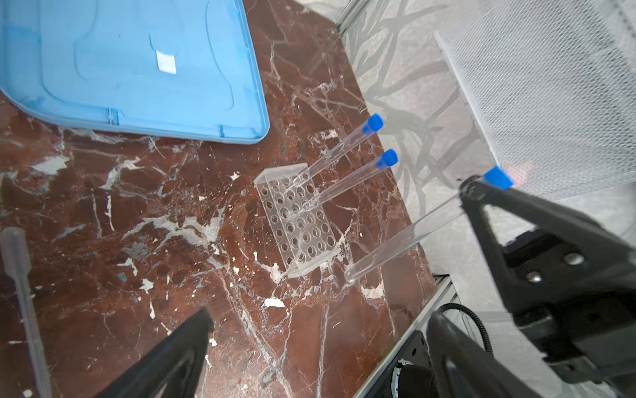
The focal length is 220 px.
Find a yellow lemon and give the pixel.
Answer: Not in frame
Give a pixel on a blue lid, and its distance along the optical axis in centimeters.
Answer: 130,69, 24.9 cm
